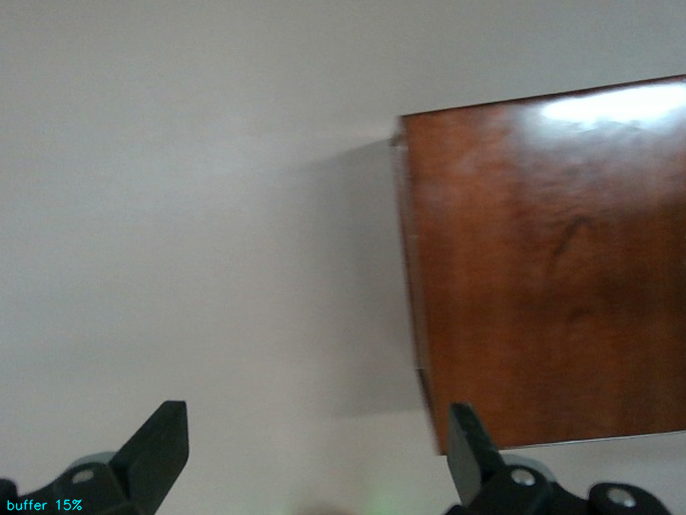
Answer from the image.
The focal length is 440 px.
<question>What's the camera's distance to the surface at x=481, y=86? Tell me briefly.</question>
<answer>Roughly 59.3 cm.</answer>
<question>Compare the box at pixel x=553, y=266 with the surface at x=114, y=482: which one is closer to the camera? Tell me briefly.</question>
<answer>It looks like the surface at x=114, y=482 is nearer.</answer>
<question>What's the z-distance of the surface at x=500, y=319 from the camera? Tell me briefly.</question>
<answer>About 42.8 cm from the camera.</answer>
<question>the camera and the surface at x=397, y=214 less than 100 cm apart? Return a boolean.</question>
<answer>True</answer>
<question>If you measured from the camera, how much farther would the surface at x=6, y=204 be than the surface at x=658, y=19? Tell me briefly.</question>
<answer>Roughly 9.4 cm farther from the camera.</answer>
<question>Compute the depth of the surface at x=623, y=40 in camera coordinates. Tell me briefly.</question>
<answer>Roughly 57.4 cm from the viewpoint.</answer>
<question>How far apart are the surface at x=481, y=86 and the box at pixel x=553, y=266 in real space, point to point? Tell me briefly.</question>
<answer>Just about 29.8 cm.</answer>
